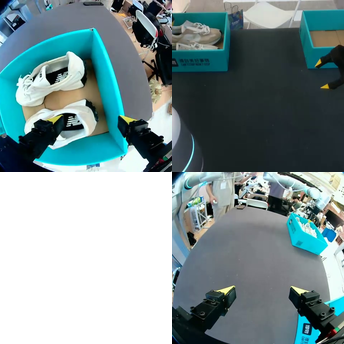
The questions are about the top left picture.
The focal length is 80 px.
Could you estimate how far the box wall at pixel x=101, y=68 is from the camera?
167 mm
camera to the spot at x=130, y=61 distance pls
271 mm
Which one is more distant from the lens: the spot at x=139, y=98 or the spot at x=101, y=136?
The spot at x=139, y=98
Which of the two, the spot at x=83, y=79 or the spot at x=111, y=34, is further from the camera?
The spot at x=111, y=34
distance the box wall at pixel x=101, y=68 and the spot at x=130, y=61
197 mm
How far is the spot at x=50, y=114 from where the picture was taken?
163 mm
